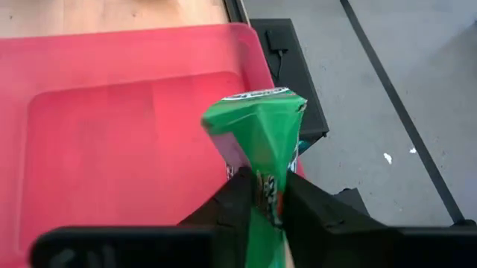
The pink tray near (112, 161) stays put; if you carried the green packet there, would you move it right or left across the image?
left

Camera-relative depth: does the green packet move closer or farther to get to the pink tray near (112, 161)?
farther

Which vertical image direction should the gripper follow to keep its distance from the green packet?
down

